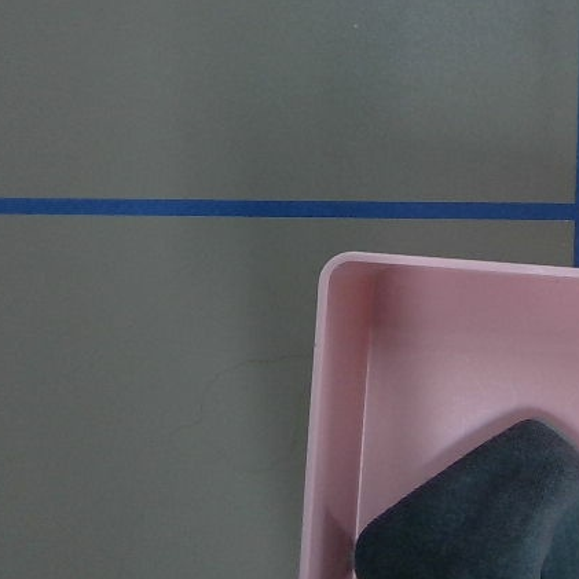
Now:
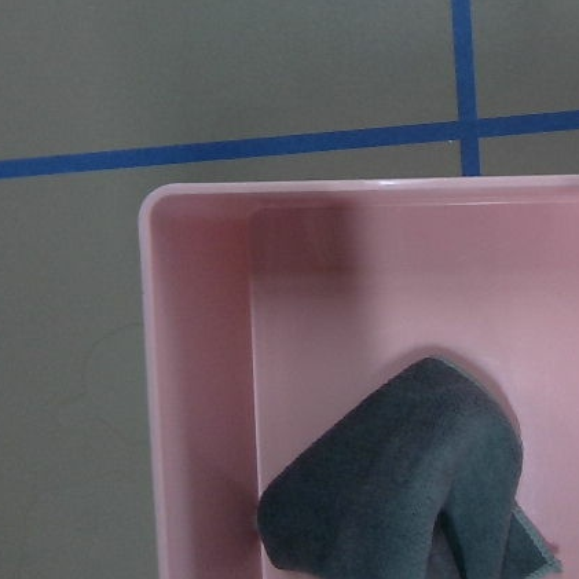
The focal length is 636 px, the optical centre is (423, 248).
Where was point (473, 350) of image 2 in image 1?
[571, 415]
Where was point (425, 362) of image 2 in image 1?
[529, 423]
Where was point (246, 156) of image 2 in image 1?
[378, 218]
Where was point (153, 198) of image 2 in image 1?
[334, 262]
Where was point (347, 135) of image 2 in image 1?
[472, 207]
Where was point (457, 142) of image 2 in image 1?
[572, 222]
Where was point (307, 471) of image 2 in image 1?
[411, 515]
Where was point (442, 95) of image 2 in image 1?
[563, 179]
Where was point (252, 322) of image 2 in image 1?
[368, 370]
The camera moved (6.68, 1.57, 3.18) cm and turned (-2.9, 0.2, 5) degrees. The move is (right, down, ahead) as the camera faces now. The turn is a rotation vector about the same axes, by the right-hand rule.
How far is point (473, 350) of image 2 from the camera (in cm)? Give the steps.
Same point in image 1: (571, 415)
Lens distortion: small
With the camera's turn undone = (571, 415) rotated by (2.9, -0.2, -5) degrees = (579, 368)
Disparity in x = 579 − 473 = 106 px
Pixels from centre = 579 − 423 = 156 px
Depth = (focal length × move right − pixels from centre × move ahead) / disparity = (636 × 6.68 − 156 × 3.18) / 106 = (4248.48 − 496.08) / 106 = 3752.4 / 106 = 35.4 cm
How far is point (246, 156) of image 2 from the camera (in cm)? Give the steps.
Same point in image 1: (378, 218)
Lens distortion: small
With the camera's turn undone = (378, 218) rotated by (2.9, -0.2, -5) degrees = (372, 190)
Disparity in x = 372 − 246 = 126 px
Pixels from centre = 372 − 423 = -51 px
Depth = (focal length × move right − pixels from centre × move ahead) / disparity = (636 × 6.68 − (-51) × 3.18) / 126 = (4248.48 − (-162.18)) / 126 = 4410.66 / 126 = 35.0 cm
